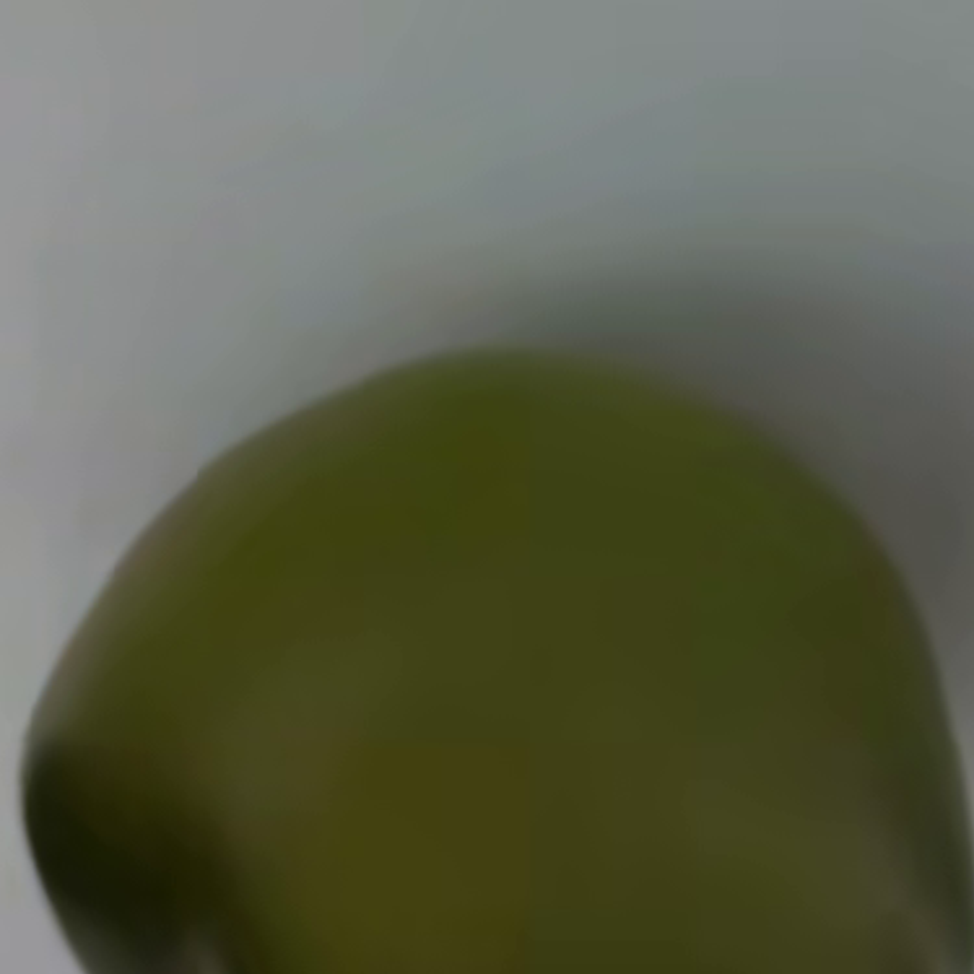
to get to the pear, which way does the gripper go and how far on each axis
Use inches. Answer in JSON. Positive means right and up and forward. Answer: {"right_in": -0.2, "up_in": 0.6, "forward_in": -0.3}
